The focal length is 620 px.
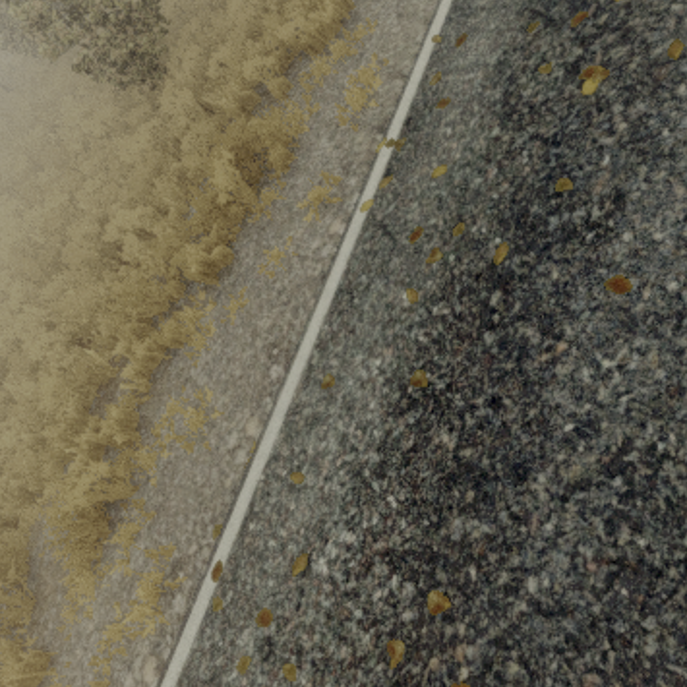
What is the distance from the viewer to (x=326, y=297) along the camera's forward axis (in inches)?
211

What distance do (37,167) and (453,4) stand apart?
462 inches

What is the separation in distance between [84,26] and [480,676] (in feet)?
34.2

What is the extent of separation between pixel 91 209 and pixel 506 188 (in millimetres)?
7896

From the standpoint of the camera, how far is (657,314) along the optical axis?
3381 millimetres

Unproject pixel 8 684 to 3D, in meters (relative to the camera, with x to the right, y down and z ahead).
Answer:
(-3.03, 3.00, 6.06)

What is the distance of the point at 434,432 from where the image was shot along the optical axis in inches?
161

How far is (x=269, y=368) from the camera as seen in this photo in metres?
5.70

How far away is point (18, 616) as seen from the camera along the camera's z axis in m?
6.70

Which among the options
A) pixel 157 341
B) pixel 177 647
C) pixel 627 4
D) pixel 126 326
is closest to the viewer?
pixel 627 4

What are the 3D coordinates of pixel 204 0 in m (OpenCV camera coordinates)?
(-2.57, -6.33, 10.54)

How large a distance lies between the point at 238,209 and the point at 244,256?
25.2 inches

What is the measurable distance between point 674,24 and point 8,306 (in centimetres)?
1035

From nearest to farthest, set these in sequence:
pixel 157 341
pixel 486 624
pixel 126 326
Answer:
pixel 486 624 < pixel 157 341 < pixel 126 326

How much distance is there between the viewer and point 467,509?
374 centimetres

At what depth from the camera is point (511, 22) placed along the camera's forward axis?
4997 mm

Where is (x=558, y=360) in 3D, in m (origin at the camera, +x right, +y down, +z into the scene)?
(1.24, 0.07, 3.67)

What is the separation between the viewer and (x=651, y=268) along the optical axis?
11.4 feet

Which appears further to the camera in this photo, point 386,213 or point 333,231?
point 333,231

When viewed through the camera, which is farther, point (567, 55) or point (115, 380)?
point (115, 380)

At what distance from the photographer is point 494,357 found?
3.97 metres

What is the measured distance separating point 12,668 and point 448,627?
4.55 m

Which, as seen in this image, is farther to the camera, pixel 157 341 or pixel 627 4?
pixel 157 341
